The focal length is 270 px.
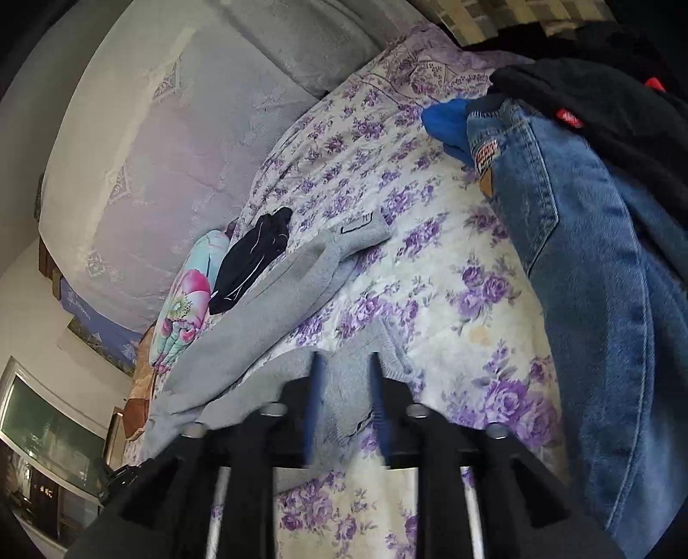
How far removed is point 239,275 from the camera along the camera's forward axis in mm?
575

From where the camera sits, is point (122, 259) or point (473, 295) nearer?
point (473, 295)

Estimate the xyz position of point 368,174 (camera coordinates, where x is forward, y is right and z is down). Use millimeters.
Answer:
(457, 42, -221)

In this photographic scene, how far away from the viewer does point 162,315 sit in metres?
0.832

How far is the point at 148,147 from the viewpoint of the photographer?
65.1cm

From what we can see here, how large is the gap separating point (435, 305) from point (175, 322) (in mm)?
724

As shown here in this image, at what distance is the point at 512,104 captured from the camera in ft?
0.518

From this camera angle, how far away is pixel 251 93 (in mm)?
580

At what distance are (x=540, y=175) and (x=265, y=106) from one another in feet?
2.555

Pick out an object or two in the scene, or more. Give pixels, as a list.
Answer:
- pants (275,301)
- black garment (602,108)

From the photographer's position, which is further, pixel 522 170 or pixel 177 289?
pixel 177 289

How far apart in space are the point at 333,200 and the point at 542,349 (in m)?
0.458

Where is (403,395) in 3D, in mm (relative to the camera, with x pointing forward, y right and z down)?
(90, 21, 37)

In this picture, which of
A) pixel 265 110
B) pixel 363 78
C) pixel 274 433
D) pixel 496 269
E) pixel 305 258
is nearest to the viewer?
pixel 274 433

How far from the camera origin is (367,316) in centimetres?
24.8

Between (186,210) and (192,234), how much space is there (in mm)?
104

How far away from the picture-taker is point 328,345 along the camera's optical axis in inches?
10.64

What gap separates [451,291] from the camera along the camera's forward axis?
190mm
